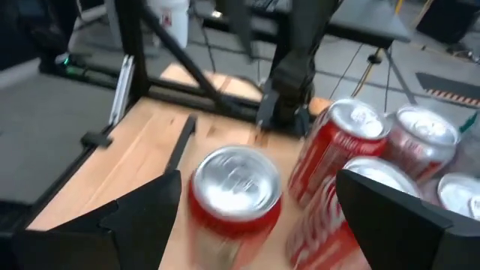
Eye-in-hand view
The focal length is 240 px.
How far ahead of the fingertips, along the gripper's axis, is the silver-topped can at x=424, y=136? Roughly is fine. 95 millimetres
Quick check: fingertips to the red can at x=322, y=244, along the approach axis, how far? Roughly is fine. 53 millimetres
How far away is the silver can at x=459, y=186 from the hand's fingertips? Roughly is fine. 162 millimetres
What vertical jog, in the tool frame, puts the fingertips in line with the red can at x=322, y=244? Roughly is fine. 92 millimetres down
L/R offset to the red can at x=322, y=244 from the tips? Roughly is fine. 56 millimetres to the right
Lateral shift needed to align the end effector with the silver-topped can at x=424, y=136? Roughly is fine. 147 millimetres to the right
